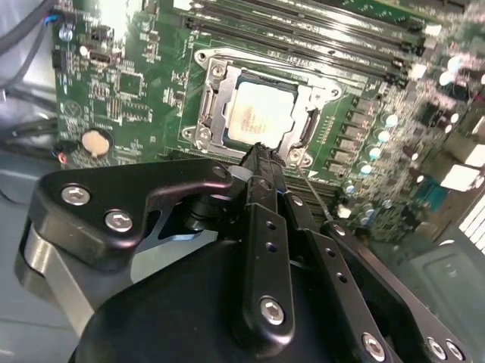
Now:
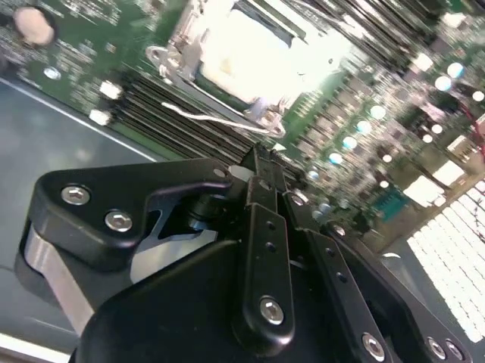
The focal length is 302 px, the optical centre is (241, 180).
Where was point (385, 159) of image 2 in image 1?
[413, 157]
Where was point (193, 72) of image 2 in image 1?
[223, 138]
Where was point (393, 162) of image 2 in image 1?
[423, 155]
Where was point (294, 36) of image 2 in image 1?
[297, 85]
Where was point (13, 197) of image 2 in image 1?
hidden
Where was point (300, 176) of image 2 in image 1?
[338, 192]
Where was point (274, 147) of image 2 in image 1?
[308, 175]
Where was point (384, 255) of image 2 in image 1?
[439, 243]
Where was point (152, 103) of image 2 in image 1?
hidden
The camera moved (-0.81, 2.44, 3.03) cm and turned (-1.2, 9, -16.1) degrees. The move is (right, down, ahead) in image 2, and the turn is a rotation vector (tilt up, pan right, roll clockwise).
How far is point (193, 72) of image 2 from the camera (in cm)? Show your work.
Match in image 1: (223, 138)
Lens distortion: small
Without the rotation = (223, 138) rotated by (1.2, -9, 16.1) degrees = (189, 121)
Shift in y = 121 − 72 = 49 px
Pixels from centre = 121 − 180 = -59 px
Depth = (focal length × move down − pixels from centre × move ahead) ÷ shift = (302 × 2.44 − (-59) × 3.03) ÷ 49 = (736.88 − (-178.77)) ÷ 49 = 915.65 ÷ 49 = 18.7 cm
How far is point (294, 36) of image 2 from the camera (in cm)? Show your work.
Match in image 1: (297, 85)
Lens distortion: small
Without the rotation = (297, 85) rotated by (1.2, -9, 16.1) degrees = (274, 93)
Shift in y = 93 − 36 = 57 px
Pixels from centre = 93 − 180 = -87 px
Depth = (focal length × move down − pixels from centre × move ahead) ÷ shift = (302 × 2.44 − (-87) × 3.03) ÷ 57 = (736.88 − (-263.61)) ÷ 57 = 1000.49 ÷ 57 = 17.6 cm
